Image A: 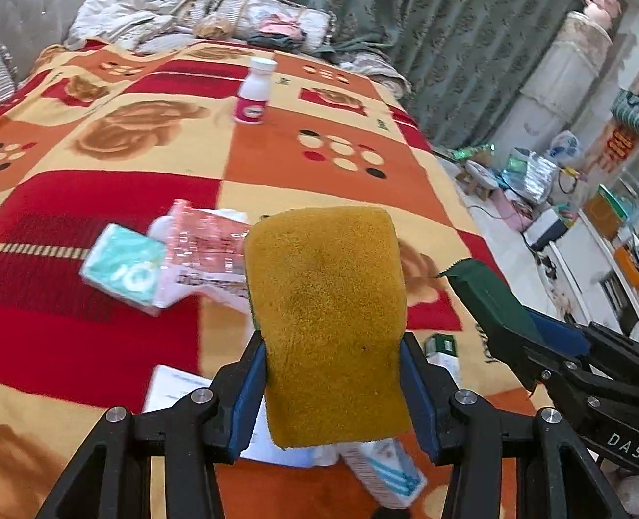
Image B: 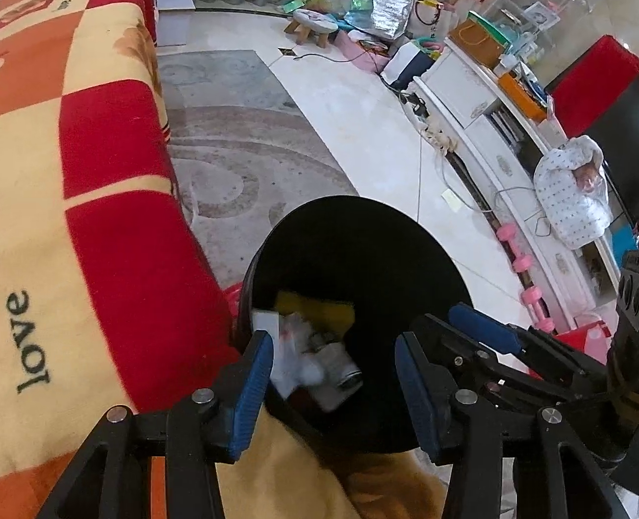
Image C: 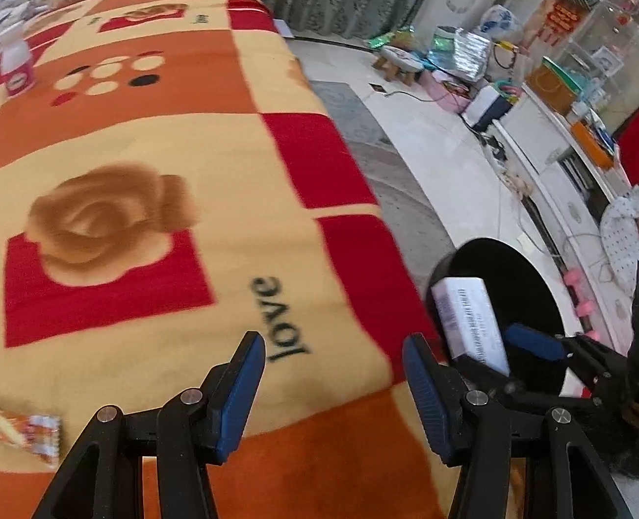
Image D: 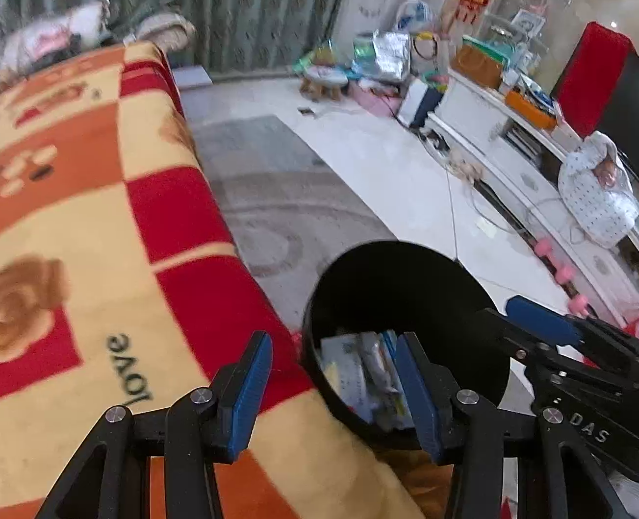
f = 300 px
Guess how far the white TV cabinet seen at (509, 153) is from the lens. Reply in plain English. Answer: Seen from the camera, the white TV cabinet seen at (509, 153) lies at a depth of 1.222m.
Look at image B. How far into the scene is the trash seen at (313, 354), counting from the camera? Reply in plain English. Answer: Relative to the camera, the trash seen at (313, 354) sits at a depth of 0.308m.
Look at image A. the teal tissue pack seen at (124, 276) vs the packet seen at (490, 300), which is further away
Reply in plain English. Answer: Of the teal tissue pack seen at (124, 276) and the packet seen at (490, 300), the camera is farther from the teal tissue pack.
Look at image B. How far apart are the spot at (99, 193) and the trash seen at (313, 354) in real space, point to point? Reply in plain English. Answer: The distance separating the spot at (99, 193) and the trash seen at (313, 354) is roughly 0.250m.
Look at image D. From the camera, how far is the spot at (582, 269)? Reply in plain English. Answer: The spot at (582, 269) appears at a camera distance of 1.004m.
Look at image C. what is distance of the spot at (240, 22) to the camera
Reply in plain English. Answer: The distance from the camera to the spot at (240, 22) comes out to 0.386m.
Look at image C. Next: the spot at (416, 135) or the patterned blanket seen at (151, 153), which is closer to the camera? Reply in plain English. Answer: Out of the spot at (416, 135) and the patterned blanket seen at (151, 153), closest to the camera is the patterned blanket seen at (151, 153).
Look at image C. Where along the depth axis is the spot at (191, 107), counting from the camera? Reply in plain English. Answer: Measured from the camera, the spot at (191, 107) is 0.246m away.
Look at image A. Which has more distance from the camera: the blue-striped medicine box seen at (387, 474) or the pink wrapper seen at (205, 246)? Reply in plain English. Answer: Of the pair the pink wrapper seen at (205, 246) and the blue-striped medicine box seen at (387, 474), the one farther out is the pink wrapper.
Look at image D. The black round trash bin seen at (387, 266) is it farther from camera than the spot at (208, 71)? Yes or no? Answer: no
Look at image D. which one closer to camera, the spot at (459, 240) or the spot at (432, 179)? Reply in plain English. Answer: Depth-wise, of the spot at (459, 240) and the spot at (432, 179), the nearer is the spot at (459, 240).
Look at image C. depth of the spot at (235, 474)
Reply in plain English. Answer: From where the picture was taken, the spot at (235, 474) is about 0.125m away.
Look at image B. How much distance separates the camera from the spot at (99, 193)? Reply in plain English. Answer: Relative to the camera, the spot at (99, 193) sits at a depth of 0.144m.
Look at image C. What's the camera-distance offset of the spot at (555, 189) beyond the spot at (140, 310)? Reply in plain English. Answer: Compared with the spot at (140, 310), the spot at (555, 189) is farther from the lens by 1.017m.
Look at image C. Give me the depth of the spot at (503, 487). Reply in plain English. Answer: From the look of it, the spot at (503, 487) is 0.042m from the camera.
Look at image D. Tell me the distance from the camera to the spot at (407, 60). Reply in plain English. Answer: The scene depth at the spot at (407, 60) is 1.560m.
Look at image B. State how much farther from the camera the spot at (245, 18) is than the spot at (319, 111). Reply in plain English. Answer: Measured from the camera, the spot at (245, 18) sits behind the spot at (319, 111) by 0.234m.
